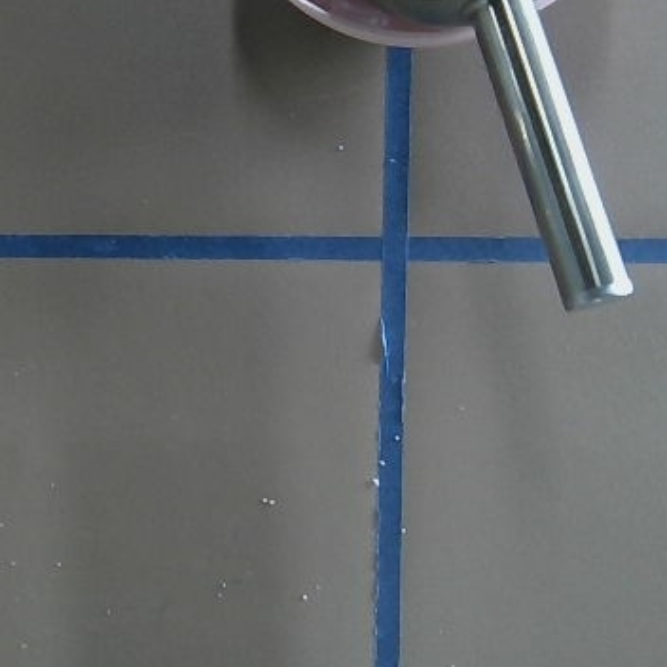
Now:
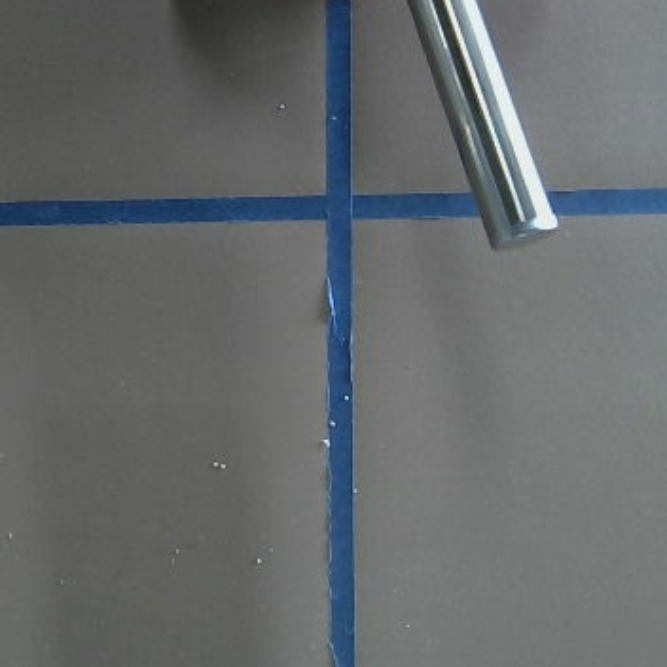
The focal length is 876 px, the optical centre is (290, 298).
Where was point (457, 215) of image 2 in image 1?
[513, 259]
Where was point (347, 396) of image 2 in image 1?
[398, 437]
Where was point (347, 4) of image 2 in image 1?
[409, 51]
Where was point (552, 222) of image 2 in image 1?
[628, 288]
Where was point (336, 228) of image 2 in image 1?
[391, 269]
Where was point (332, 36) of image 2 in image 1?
[392, 80]
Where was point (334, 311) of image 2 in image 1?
[387, 352]
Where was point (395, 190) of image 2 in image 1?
[451, 233]
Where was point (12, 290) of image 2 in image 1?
[67, 322]
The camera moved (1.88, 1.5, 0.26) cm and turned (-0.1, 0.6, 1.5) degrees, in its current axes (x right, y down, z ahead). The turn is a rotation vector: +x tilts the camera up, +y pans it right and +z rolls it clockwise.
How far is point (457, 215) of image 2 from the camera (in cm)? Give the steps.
Same point in image 1: (513, 259)
Lens distortion: small
Corrected for the turn = (513, 259) rotated by (0.1, -0.6, -1.5) degrees = (502, 252)
Shift in x = 502 - 457 = 45 px
Pixels from centre = 502 - 290 = 212 px
Depth = (focal length * move right - pixels from centre * move ahead) / shift = (876 * 1.88 - 212 * 0.26) / 45 = (1646.88 - 55.12) / 45 = 1591.76 / 45 = 35.4 cm
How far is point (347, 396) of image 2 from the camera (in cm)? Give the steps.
Same point in image 1: (398, 437)
Lens distortion: small
Corrected for the turn = (398, 437) rotated by (0.1, -0.6, -1.5) degrees = (392, 433)
Shift in x = 392 - 347 = 45 px
Pixels from centre = 392 - 290 = 102 px
Depth = (focal length * move right - pixels from centre * move ahead) / shift = (876 * 1.88 - 102 * 0.26) / 45 = (1646.88 - 26.52) / 45 = 1620.36 / 45 = 36.0 cm
